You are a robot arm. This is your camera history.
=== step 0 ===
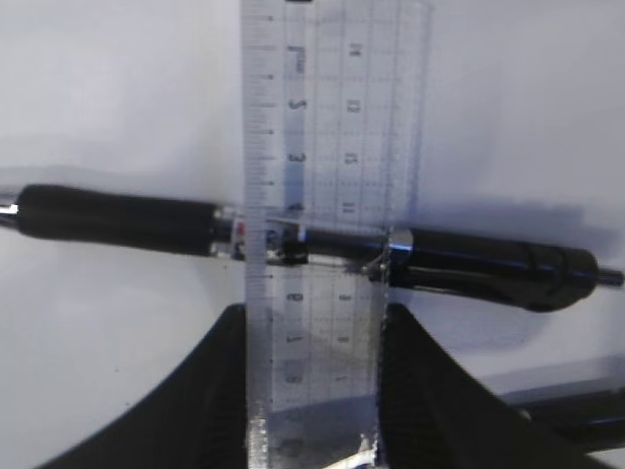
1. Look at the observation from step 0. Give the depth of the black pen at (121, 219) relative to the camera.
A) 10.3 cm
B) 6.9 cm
A) 10.3 cm
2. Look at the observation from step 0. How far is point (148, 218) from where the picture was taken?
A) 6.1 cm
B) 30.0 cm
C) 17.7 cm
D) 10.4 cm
D) 10.4 cm
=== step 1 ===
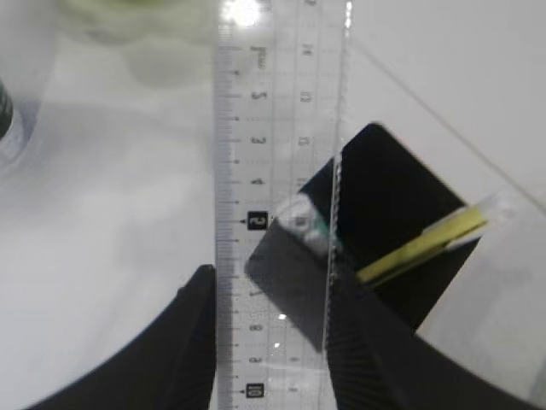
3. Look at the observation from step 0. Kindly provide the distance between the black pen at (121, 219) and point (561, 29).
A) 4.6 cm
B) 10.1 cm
B) 10.1 cm
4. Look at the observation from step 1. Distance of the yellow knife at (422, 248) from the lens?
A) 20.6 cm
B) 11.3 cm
A) 20.6 cm
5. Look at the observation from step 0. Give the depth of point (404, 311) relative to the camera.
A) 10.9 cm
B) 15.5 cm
A) 10.9 cm
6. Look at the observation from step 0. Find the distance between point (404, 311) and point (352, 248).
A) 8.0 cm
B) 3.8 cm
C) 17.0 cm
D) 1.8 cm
D) 1.8 cm
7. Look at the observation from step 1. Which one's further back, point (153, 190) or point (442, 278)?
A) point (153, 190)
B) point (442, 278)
A) point (153, 190)
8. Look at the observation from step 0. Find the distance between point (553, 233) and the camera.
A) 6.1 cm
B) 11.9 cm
B) 11.9 cm
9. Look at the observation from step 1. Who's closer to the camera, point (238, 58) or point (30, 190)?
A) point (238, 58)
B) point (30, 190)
A) point (238, 58)
